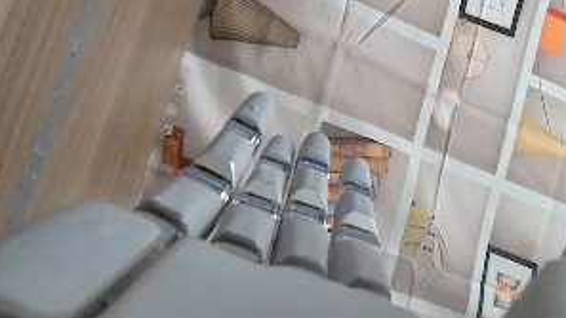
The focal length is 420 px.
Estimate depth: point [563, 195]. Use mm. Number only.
610

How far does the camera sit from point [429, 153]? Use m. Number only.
0.595

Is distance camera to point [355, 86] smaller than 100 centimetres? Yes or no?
Yes.

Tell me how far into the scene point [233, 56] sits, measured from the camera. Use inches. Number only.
22.8

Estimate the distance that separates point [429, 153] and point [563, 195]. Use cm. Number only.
23.1

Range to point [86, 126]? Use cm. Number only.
35.8

